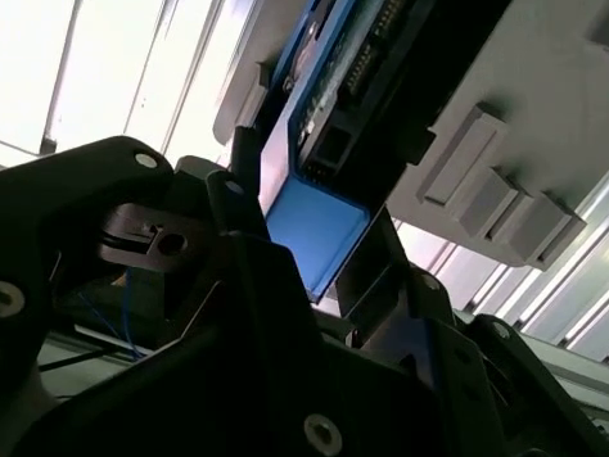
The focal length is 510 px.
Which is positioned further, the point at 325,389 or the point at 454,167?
the point at 454,167

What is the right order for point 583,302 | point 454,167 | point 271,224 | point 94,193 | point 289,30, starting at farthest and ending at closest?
point 583,302 > point 454,167 > point 289,30 > point 271,224 > point 94,193

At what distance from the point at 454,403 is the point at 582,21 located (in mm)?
235

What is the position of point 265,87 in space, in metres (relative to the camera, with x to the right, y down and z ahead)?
(-0.019, -0.067, 0.239)

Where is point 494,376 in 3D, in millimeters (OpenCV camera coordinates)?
(40, 31, 111)

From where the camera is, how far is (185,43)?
0.25m

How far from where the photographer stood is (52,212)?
0.08 m

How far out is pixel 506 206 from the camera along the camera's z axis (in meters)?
0.27

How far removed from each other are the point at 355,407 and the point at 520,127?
0.23 metres

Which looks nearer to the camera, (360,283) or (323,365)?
(323,365)

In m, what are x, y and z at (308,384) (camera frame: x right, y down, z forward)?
(0.001, 0.022, 0.071)

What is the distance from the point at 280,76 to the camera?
0.747ft

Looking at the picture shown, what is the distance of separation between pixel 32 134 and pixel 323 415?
25.7 cm

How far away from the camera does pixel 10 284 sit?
2.57 inches

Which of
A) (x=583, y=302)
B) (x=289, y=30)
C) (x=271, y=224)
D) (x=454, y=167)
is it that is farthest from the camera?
(x=583, y=302)

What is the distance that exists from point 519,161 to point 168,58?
0.633 feet

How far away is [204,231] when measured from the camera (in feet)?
0.35

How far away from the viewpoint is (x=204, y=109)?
263mm

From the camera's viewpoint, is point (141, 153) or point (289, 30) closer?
point (141, 153)

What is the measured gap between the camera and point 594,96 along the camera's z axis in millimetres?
268

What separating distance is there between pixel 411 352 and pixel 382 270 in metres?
0.03

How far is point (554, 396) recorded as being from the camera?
10.5cm

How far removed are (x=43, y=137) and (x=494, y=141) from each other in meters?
0.24
